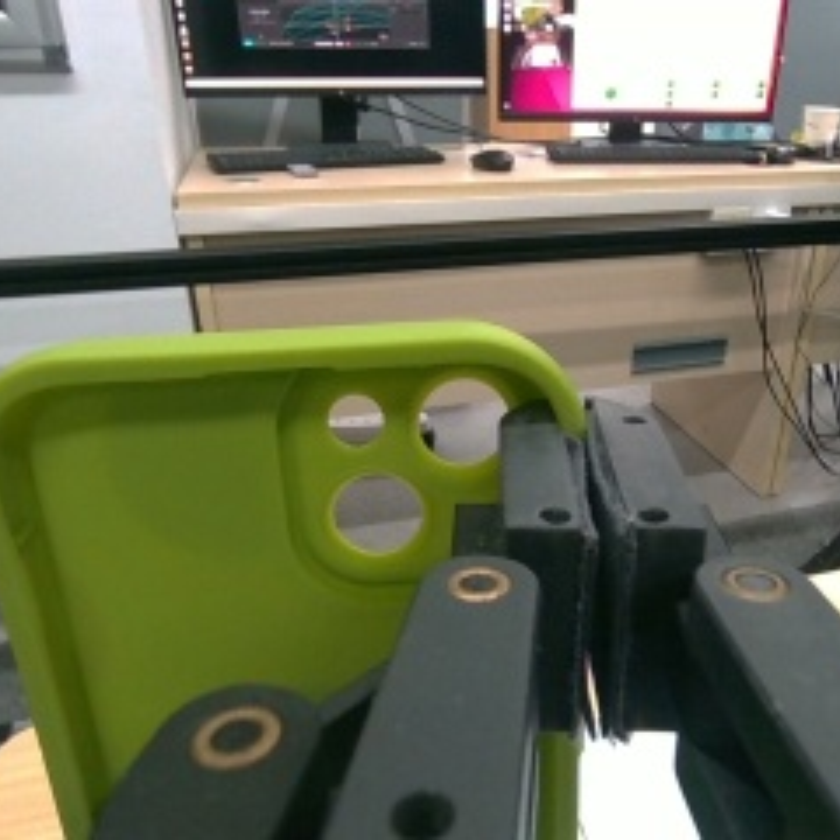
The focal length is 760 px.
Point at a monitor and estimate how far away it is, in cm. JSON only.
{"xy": [610, 61], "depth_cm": 163.4}
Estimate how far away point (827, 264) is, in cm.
157.6
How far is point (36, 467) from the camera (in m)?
0.106
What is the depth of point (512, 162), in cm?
141.8
